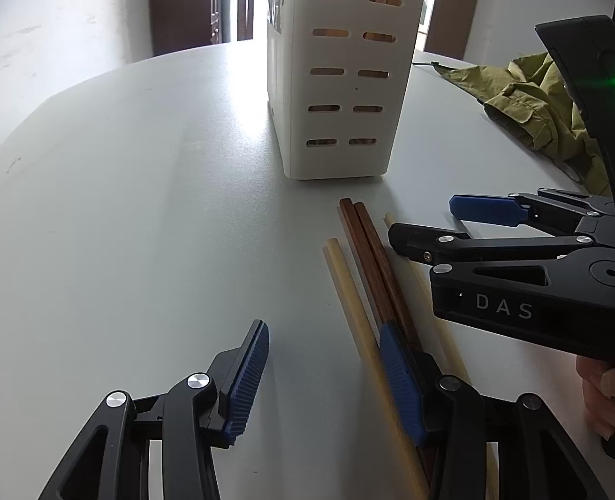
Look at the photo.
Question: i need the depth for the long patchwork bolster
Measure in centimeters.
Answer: There isn't a long patchwork bolster in this view.

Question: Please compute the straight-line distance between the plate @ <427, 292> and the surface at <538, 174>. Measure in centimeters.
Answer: This image doesn't seem to have a plate in it.

Question: Where in the image can you see a slotted holder?
Answer: <337, 65>

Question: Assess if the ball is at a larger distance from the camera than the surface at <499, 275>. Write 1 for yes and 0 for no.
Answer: I can't answer that: there isn't a ball in the photo.

